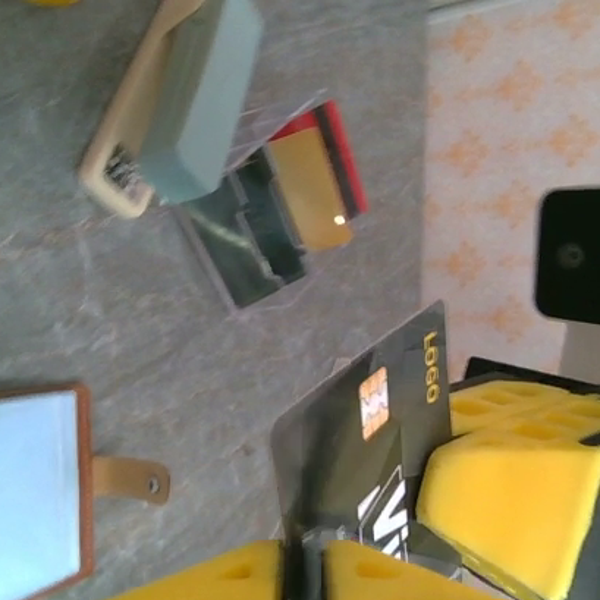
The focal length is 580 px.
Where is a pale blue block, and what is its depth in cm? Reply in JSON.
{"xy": [200, 81], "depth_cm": 28.0}
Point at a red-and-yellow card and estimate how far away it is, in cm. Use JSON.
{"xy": [317, 173], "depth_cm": 37.8}
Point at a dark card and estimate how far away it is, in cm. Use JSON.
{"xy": [368, 426], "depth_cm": 9.7}
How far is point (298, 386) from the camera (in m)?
0.490
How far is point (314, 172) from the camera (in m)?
0.377
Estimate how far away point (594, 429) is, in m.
0.130
